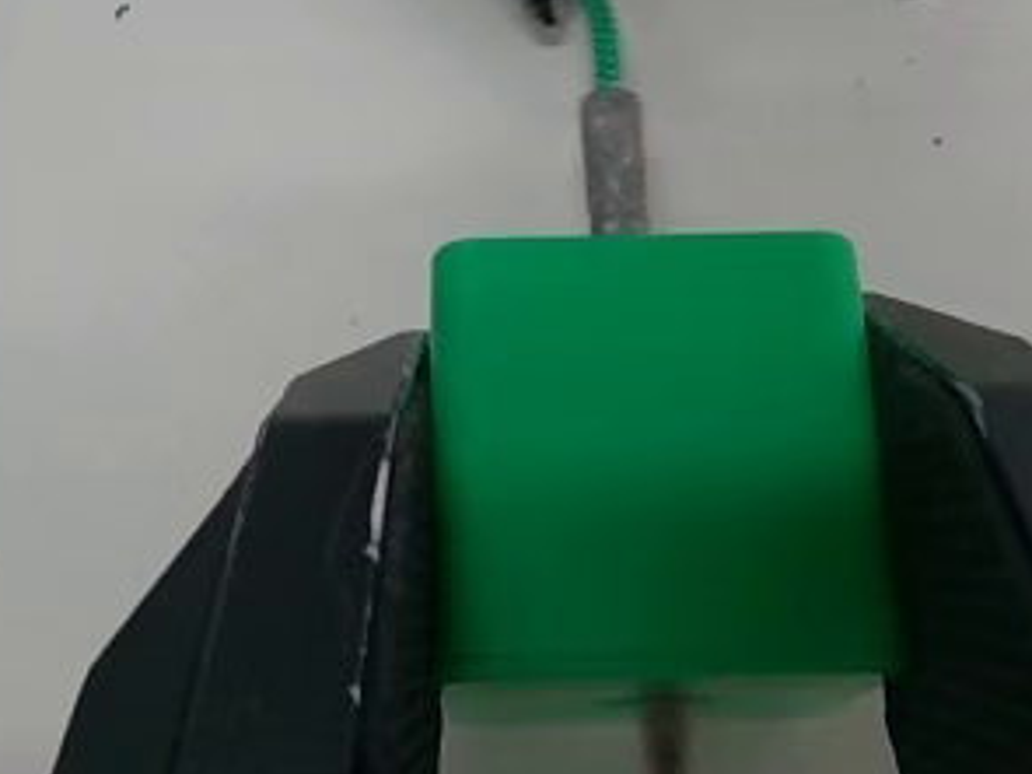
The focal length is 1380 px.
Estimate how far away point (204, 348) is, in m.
0.115
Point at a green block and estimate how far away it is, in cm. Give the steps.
Pixel: (652, 401)
Opposite edges: (655, 237), (671, 685)
Size in the image = sqrt((671 - 655)^2 + (685 - 237)^2) = 448 px
Real size ≈ 2.7 cm
Depth = focal length * real size / size in the image = 1380 * 2.7 / 448 = 8.3 cm
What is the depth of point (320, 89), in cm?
12.4
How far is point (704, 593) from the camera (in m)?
0.079
